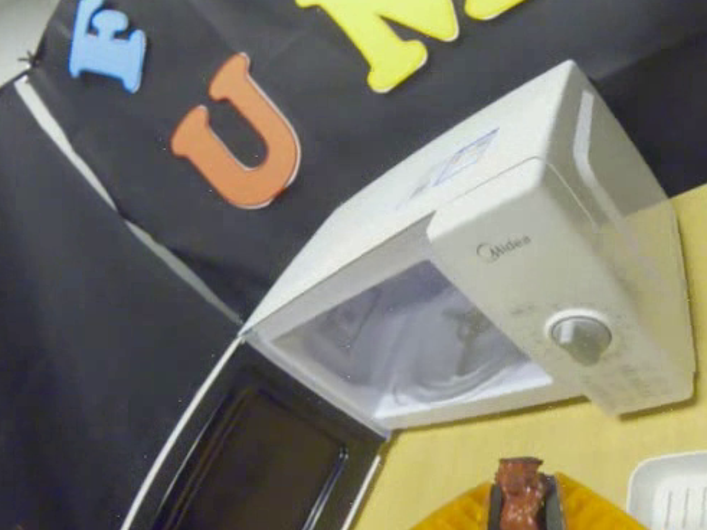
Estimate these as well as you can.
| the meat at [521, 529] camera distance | 9 cm |
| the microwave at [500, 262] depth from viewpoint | 26 cm |
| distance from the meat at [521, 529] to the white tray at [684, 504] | 22 cm |
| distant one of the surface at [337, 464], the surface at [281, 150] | the surface at [281, 150] |
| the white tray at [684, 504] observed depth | 20 cm |
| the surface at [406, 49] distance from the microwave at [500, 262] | 57 cm |
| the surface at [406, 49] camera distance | 67 cm |
